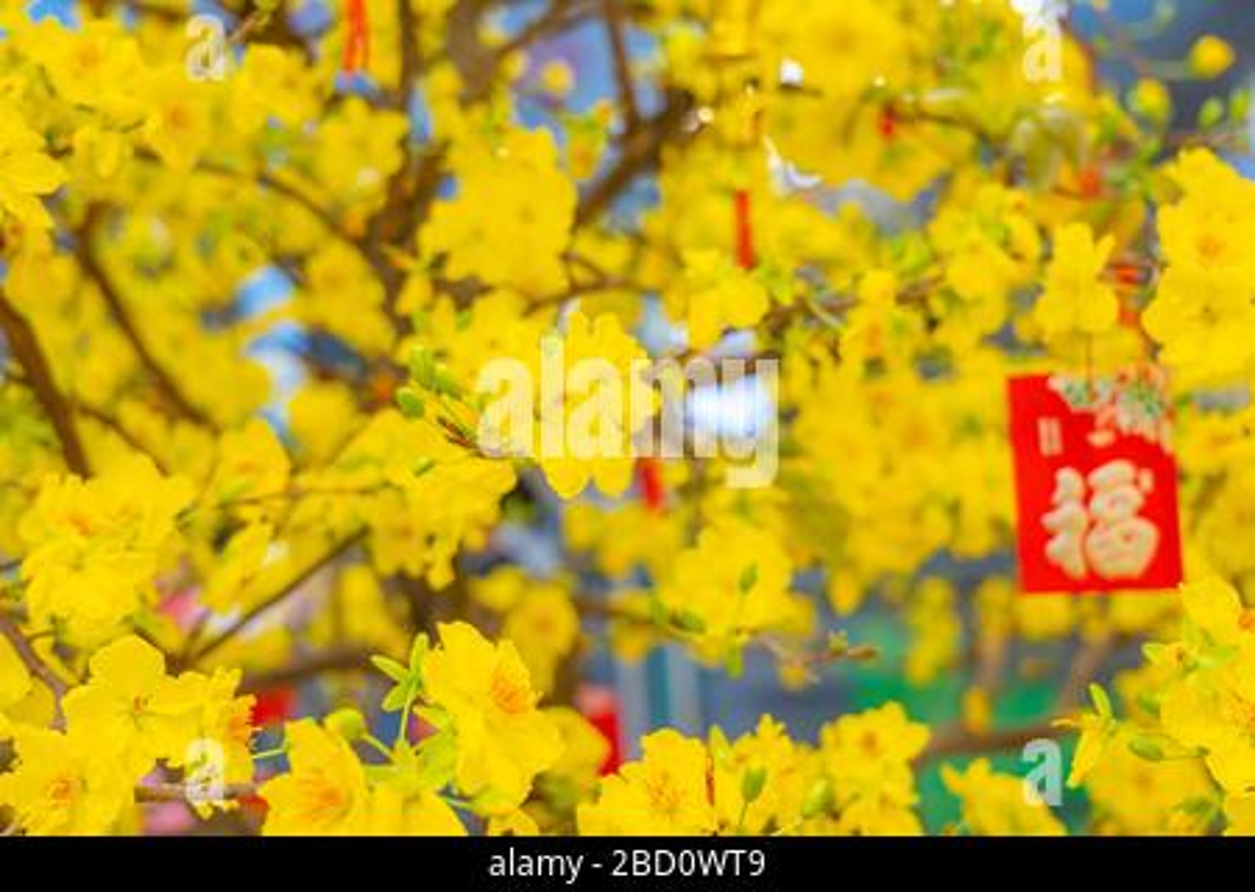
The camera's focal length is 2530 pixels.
Q: Does a 3 cm opening suffice to grasp the red hanging banner at (1094, 483) across its width?
(a) No (b) Yes
A: a
Q: The brown branch at (129, 324) — how wide is it in reality?
A: 0.7 cm.
Q: What is the maximum extent of the red tassel at (743, 229)?
(a) 1.5 cm (b) 2.8 cm
A: b
